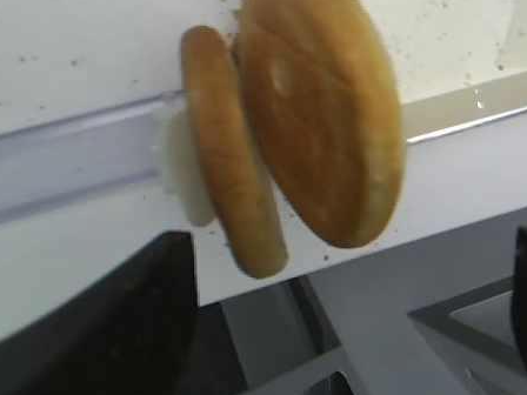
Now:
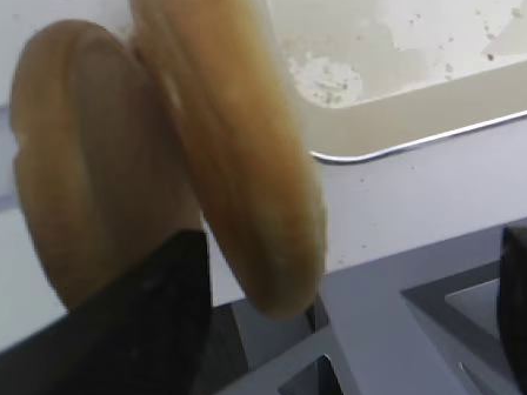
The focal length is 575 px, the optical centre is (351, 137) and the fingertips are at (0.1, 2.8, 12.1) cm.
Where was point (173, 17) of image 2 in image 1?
[304, 10]
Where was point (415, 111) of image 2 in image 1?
[445, 108]
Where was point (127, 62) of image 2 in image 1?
[232, 63]
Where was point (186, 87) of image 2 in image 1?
[301, 64]
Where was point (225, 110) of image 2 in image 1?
[346, 68]
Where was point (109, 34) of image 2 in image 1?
[223, 40]
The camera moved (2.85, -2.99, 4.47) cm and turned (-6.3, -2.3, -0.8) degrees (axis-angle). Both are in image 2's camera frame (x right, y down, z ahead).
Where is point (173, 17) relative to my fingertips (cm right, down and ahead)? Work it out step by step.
Same point in image 1: (304, 10)
Lens distortion: small
Corrected for the turn = (304, 10) rotated by (6.3, 2.3, 0.8) degrees = (328, -58)
Shift in x = 328 − 173 = 155 px
Pixels from centre = 328 − 351 = -23 px
Depth = (focal length × move right − pixels from centre × move ahead) / shift = (575 × 2.85 − (-23) × 4.47) / 155 = (1638.75 − (-102.81)) / 155 = 1741.56 / 155 = 11.2 cm
Right of the camera = (x − centre x) × depth / focal length = (173 − 351) × 11.2 / 575 = -3.5 cm
Down from the camera = (y − centre y) × depth / focal length = (17 − 137) × 11.2 / 575 = -2.3 cm
Offset = (right, down, depth) − fingertips = (-3.5, -2.3, 11.2) − (0.1, 2.8, 12.1) = (-3.6, -5.1, -0.9) cm
Between the fingers? no
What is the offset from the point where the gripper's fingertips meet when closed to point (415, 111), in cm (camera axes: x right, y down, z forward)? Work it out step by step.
Same point in image 1: (445, 108)
Lens distortion: small
Corrected for the turn = (445, 108) rotated by (6.3, 2.3, 0.8) degrees = (471, 45)
Shift in y = 45 − 111 = -66 px
Pixels from centre = 45 − 137 = -92 px
Depth = (focal length × move down − pixels from centre × move ahead) / shift = (575 × (-2.99) − (-92) × 4.47) / (-66) = (-1719.25 − (-411.24)) / (-66) = -1308.01 / (-66) = 19.8 cm
Right of the camera = (x − centre x) × depth / focal length = (415 − 351) × 19.8 / 575 = 2.2 cm
Down from the camera = (y − centre y) × depth / focal length = (111 − 137) × 19.8 / 575 = -0.9 cm
Offset = (right, down, depth) − fingertips = (2.2, -0.9, 19.8) − (0.1, 2.8, 12.1) = (2.1, -3.7, 7.7) cm
Between the fingers? no
